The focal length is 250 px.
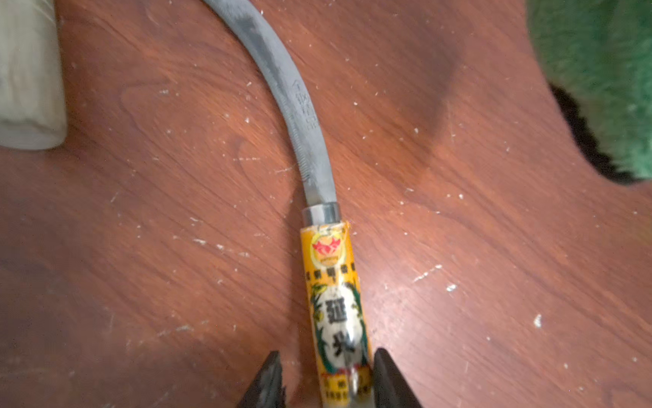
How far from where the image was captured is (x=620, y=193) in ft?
0.540

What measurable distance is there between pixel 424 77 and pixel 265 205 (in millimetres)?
115

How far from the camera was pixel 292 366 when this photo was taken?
0.355ft

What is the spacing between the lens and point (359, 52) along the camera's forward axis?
0.474 ft

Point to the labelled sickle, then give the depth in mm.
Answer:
(335,313), 90 mm

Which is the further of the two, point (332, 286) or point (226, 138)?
point (226, 138)

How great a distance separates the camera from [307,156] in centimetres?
11.2

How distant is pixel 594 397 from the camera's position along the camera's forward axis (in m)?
0.135

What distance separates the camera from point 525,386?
0.421ft

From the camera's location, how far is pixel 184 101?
12.0cm

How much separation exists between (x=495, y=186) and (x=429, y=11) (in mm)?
107

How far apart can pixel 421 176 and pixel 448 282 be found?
0.177 feet

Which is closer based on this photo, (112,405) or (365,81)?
(112,405)

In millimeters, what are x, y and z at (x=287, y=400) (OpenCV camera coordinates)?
(-16, 78, 105)

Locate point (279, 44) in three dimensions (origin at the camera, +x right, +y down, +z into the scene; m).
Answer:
(-0.022, -0.069, 0.122)

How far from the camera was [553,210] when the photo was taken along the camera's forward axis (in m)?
0.152

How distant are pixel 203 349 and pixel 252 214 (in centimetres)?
5.5

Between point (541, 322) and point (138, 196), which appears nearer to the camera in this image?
point (138, 196)
